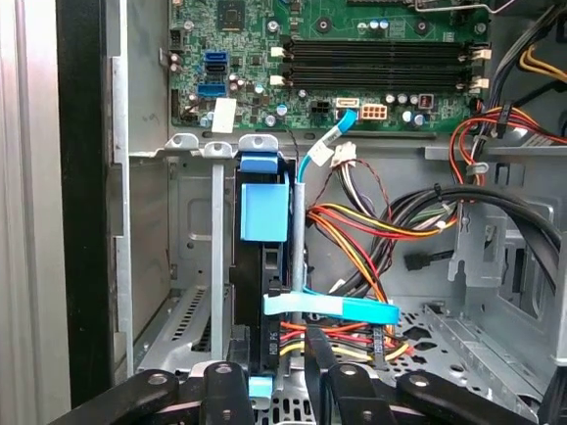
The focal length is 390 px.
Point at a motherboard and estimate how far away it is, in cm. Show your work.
Position in the image: (307, 38)
Edge pixels: (171, 39), (486, 44)
Span in the image = sqrt((486 - 171)^2 + (44 - 39)^2) = 315 px
Physical span: about 23.5 cm
Depth = focal length * physical span / span in the image = 390 * 23.5 / 315 = 29.1 cm
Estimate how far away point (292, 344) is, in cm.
18.2
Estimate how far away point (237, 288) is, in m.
0.18
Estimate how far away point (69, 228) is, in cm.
16.2
